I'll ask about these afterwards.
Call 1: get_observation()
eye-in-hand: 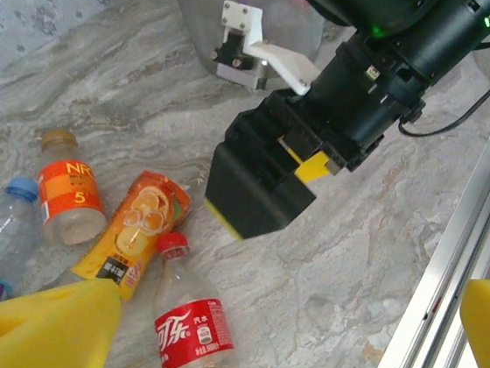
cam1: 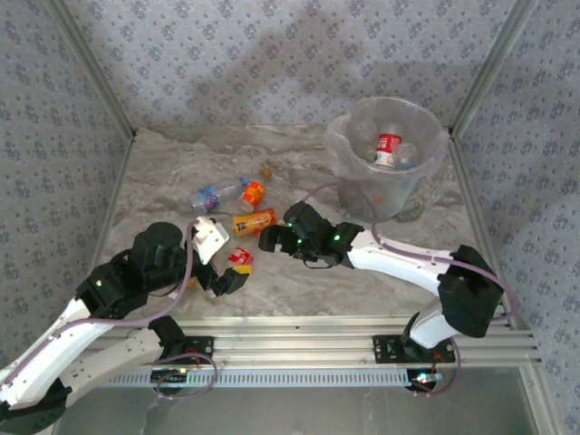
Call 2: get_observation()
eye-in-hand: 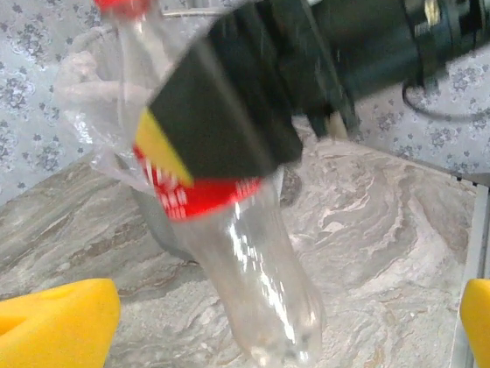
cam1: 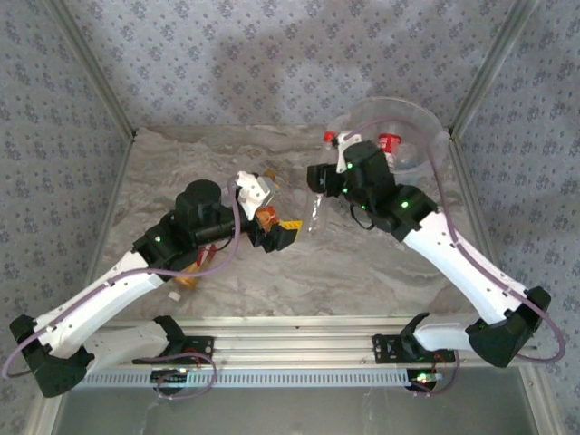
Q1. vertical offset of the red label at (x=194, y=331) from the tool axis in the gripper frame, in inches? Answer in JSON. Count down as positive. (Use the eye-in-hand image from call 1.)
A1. {"down_in": 6.8}

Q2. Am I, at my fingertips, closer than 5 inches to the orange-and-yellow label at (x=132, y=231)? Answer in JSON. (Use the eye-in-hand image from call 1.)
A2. {"estimate": false}

